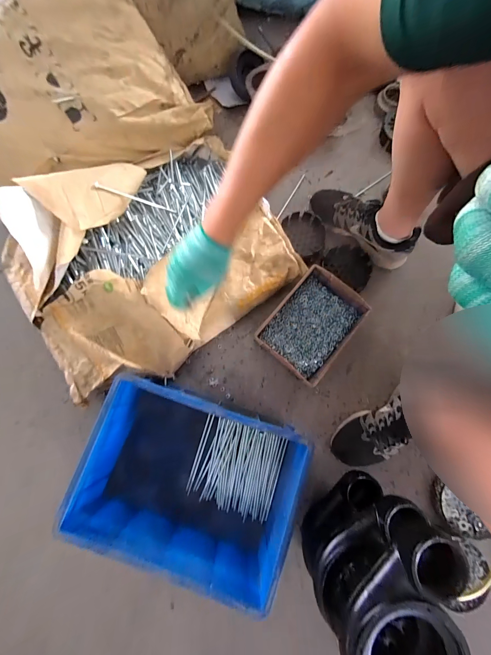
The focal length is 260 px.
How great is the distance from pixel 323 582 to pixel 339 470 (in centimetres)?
22.0

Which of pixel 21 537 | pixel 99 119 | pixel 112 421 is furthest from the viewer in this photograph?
pixel 21 537

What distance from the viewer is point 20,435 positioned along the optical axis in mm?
625

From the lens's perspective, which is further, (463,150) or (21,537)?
(21,537)

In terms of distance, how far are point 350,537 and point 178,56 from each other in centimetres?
114.4

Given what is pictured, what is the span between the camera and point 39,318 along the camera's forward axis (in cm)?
59.4

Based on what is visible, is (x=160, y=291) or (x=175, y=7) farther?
(x=175, y=7)

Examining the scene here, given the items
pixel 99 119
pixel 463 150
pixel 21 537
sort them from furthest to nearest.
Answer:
pixel 21 537
pixel 99 119
pixel 463 150

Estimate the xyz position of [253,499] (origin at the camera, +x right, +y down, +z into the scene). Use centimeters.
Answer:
(1.8, 38.0, 57.2)

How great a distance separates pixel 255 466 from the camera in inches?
22.83

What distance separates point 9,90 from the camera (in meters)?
0.518

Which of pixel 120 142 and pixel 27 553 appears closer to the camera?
pixel 120 142

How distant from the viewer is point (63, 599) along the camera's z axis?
2.026 ft

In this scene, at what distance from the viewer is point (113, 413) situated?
1.635ft

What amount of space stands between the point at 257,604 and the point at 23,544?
2.203ft

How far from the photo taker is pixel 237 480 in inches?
22.73

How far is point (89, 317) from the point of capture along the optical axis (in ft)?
1.908

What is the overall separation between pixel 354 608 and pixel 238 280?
0.581m

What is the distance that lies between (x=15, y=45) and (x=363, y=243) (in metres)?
0.833

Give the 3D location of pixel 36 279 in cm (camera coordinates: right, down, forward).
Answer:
(-42.2, -9.8, 52.4)

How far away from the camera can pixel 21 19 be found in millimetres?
496

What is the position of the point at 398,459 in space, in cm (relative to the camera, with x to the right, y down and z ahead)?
(36.6, 31.5, 61.9)

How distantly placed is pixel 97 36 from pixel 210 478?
97.5cm
